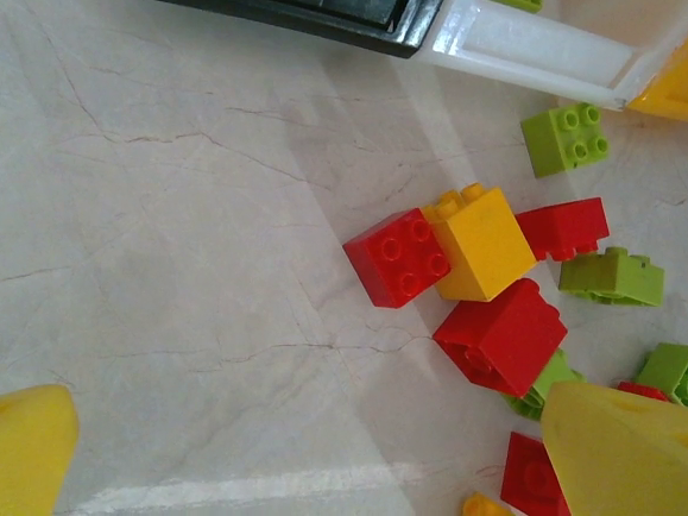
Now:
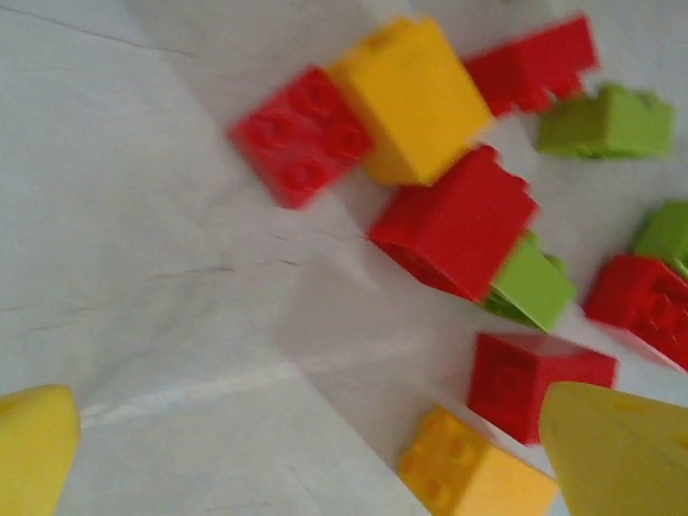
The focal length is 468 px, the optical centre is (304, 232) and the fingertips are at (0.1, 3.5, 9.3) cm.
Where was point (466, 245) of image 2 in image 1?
[515, 350]
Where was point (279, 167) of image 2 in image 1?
[389, 274]
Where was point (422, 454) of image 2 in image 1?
out of view
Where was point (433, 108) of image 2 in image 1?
[497, 248]
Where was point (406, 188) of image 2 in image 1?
[468, 303]
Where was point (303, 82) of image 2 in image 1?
[408, 217]
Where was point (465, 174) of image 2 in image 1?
[514, 297]
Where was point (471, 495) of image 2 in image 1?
out of view
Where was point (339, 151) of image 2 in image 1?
[429, 269]
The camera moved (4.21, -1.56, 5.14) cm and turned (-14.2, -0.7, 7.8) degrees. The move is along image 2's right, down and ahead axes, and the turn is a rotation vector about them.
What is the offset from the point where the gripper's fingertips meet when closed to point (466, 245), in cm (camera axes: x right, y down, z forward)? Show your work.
Same point in image 1: (515, 350)
Lens distortion: small
Without the rotation = (515, 350) rotated by (14.2, 0.7, -7.8) degrees = (523, 203)
Parallax in x = 523 - 466 = 57 px
Pixels from centre = 523 - 304 = 219 px
Depth = (focal length * move right - pixels from centre * move ahead) / parallax = (468 * 4.21 - 219 * 5.14) / 57 = (1970.28 - 1125.66) / 57 = 844.62 / 57 = 14.8 cm
Right of the camera = (x - centre x) * depth / focal length = (466 - 304) * 14.8 / 468 = 5.1 cm
Down from the camera = (y - centre y) * depth / focal length = (245 - 232) * 14.8 / 468 = 0.4 cm
From the fingertips = (right, down, depth) - fingertips = (5.1, 0.4, 14.8) - (0.1, 3.5, 9.3) = (5.0, -3.1, 5.5) cm
Is that point where the fingertips would close? no
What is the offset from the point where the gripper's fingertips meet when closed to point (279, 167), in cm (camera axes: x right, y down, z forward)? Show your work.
Same point in image 1: (389, 274)
Lens distortion: small
Without the rotation = (389, 274) rotated by (14.2, 0.7, -7.8) degrees = (393, 145)
Parallax in x = 393 - 279 = 114 px
Pixels from centre = 393 - 304 = 89 px
Depth = (focal length * move right - pixels from centre * move ahead) / parallax = (468 * 4.21 - 89 * 5.14) / 114 = (1970.28 - 457.46) / 114 = 1512.82 / 114 = 13.3 cm
Right of the camera = (x - centre x) * depth / focal length = (279 - 304) * 13.3 / 468 = -0.7 cm
Down from the camera = (y - centre y) * depth / focal length = (167 - 232) * 13.3 / 468 = -1.8 cm
From the fingertips = (right, down, depth) - fingertips = (-0.7, -1.8, 13.3) - (0.1, 3.5, 9.3) = (-0.8, -5.3, 4.0) cm
Is that point where the fingertips would close? no
